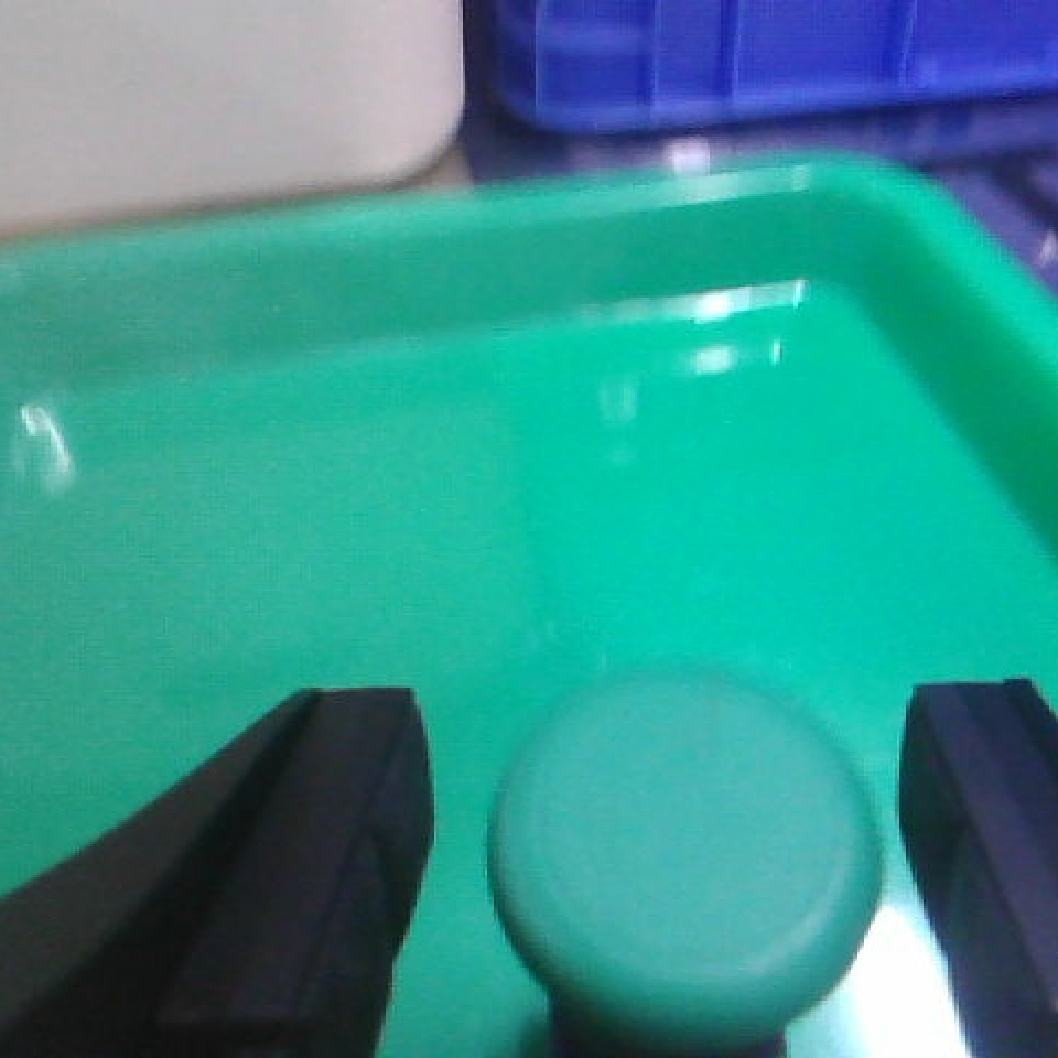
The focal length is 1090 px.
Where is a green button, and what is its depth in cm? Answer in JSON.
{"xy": [688, 849], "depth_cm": 10.1}
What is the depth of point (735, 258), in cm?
29.5
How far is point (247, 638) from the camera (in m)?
0.218
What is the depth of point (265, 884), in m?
0.081
